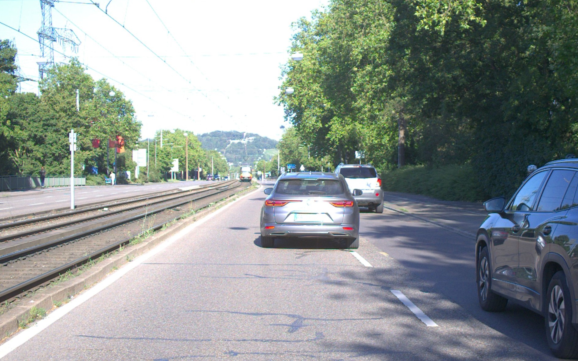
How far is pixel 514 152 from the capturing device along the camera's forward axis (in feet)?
125

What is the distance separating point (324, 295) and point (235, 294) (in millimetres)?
1085

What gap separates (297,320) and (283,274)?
4.51 m

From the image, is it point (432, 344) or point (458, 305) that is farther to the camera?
point (458, 305)

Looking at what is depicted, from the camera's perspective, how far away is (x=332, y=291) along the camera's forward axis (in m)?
13.3

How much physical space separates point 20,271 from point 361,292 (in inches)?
289

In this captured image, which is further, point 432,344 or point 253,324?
point 253,324

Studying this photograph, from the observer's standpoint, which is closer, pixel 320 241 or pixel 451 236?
pixel 320 241

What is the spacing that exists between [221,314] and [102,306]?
1.40 m

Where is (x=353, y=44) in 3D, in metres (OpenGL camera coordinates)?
(4.29, 8.93, -69.21)

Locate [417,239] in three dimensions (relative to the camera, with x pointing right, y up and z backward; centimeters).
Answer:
(289, -131, -2348)

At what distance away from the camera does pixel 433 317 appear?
11.1m

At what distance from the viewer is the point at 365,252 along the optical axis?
19.0 meters

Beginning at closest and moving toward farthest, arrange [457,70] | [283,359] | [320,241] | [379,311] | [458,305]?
1. [283,359]
2. [379,311]
3. [458,305]
4. [320,241]
5. [457,70]

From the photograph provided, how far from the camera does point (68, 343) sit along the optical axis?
917 cm

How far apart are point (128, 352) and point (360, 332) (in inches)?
92.3

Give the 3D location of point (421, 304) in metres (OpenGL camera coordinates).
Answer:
(1.52, -1.42, -12.01)

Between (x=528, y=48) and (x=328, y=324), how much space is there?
29164 mm

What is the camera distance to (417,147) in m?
76.0

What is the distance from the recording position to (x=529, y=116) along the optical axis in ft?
116

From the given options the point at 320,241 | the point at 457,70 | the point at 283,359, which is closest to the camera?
the point at 283,359

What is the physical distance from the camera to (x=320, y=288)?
1367 cm

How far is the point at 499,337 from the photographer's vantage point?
9827 mm
